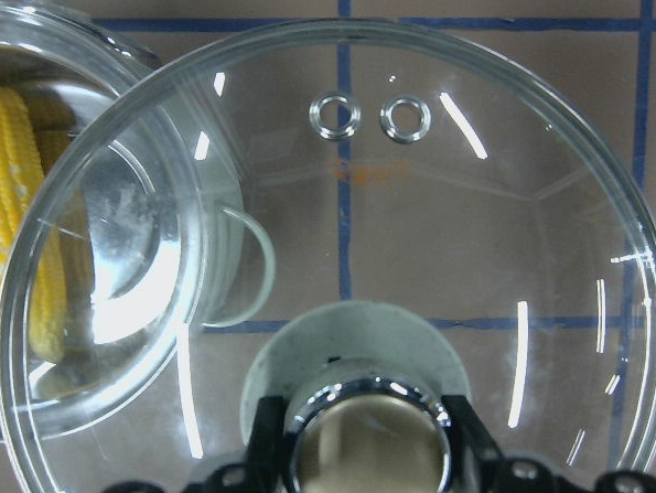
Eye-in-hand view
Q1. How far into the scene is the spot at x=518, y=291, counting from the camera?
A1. 41.9 centimetres

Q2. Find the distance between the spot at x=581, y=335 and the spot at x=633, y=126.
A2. 17.2 centimetres

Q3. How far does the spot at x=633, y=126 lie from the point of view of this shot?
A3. 40.3 centimetres

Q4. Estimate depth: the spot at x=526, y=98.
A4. 14.2 centimetres

